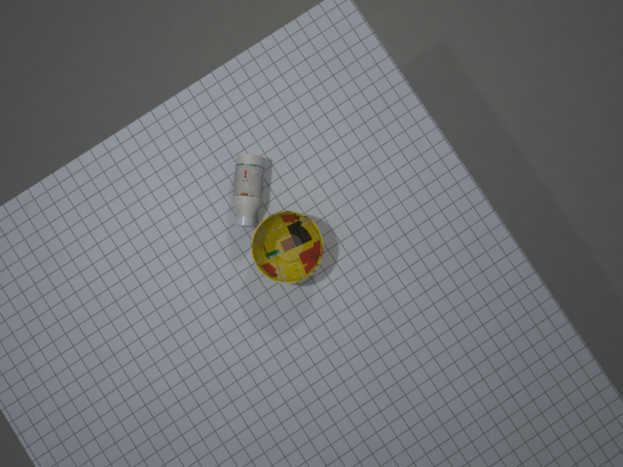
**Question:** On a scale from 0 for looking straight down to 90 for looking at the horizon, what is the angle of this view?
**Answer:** 3 deg.

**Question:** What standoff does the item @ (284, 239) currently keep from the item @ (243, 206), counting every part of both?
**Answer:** 0.5 inches.

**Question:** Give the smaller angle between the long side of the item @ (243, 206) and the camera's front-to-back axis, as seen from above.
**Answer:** 5 deg.

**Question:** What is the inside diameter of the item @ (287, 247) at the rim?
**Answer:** 4.1 inches.

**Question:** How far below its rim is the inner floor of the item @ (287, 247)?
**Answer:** 1.9 inches.

